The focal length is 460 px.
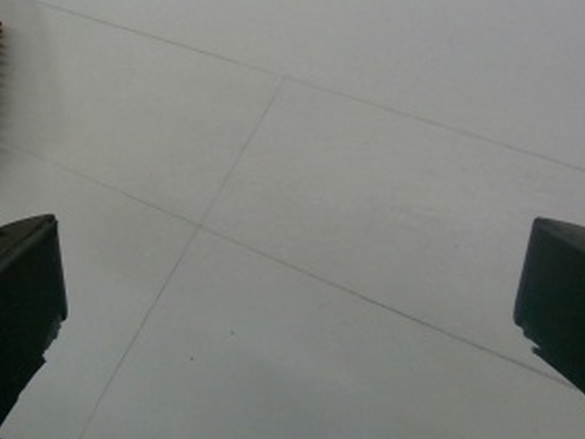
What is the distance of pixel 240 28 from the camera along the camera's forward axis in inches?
9.95

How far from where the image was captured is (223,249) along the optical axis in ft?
0.652

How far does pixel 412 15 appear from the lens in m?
0.256

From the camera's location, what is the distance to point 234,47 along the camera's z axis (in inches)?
9.71

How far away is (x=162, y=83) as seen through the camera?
0.237 meters

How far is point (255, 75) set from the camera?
0.783ft

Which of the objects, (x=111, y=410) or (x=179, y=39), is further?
(x=179, y=39)

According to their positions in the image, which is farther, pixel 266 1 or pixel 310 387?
pixel 266 1

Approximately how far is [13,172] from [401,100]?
19.5cm

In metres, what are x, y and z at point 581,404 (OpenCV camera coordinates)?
(0.102, 0.065, 0.176)

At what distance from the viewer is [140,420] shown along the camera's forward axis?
169 millimetres

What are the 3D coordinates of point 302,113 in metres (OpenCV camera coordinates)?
(0.004, -0.053, 0.229)

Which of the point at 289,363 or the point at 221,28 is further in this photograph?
the point at 221,28

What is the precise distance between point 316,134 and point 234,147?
0.040m

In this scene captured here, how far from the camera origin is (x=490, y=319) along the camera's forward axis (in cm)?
18.8

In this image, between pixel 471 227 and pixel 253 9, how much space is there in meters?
0.167

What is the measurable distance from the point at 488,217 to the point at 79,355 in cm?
18.0

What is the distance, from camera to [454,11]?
257 millimetres

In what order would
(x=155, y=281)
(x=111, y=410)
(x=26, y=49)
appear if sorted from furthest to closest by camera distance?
(x=26, y=49) → (x=155, y=281) → (x=111, y=410)

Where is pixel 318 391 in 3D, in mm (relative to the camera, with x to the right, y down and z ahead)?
(9, 64, 175)

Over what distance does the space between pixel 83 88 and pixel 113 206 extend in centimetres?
7.8

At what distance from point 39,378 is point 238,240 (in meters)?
0.097

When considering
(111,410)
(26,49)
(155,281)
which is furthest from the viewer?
(26,49)
